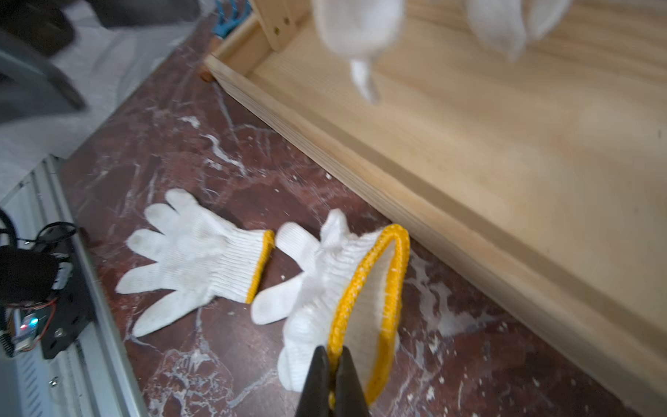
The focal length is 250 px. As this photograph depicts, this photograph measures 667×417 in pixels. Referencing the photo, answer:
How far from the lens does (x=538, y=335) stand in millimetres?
177

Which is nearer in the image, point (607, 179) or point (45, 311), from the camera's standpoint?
point (607, 179)

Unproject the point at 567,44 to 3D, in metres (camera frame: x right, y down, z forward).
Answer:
(0.219, -0.143, 0.240)

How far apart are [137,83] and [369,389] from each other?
70.5 centimetres

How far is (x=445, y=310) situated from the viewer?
7.87 inches

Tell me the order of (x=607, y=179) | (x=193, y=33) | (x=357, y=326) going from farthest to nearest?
(x=193, y=33)
(x=607, y=179)
(x=357, y=326)

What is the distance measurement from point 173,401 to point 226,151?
27.4cm

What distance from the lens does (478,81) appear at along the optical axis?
0.265 metres

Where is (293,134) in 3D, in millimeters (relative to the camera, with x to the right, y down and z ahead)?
(-45, -75, 275)

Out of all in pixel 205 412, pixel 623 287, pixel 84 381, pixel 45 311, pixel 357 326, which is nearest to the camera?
pixel 357 326

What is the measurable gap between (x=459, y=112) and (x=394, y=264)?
0.216 meters

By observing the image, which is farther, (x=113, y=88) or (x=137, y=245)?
(x=113, y=88)

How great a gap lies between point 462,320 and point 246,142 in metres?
0.314

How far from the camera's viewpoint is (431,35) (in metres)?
0.309

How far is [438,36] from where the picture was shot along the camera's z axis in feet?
1.000

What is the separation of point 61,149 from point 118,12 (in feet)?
1.950

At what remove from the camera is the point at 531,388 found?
0.168 metres

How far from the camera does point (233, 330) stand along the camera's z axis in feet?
0.801

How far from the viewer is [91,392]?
26.3 centimetres

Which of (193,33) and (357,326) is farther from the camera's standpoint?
(193,33)

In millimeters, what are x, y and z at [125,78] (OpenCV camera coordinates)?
(-442, -257, 527)

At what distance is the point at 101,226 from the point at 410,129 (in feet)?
1.486

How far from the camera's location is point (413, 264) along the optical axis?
22.0cm
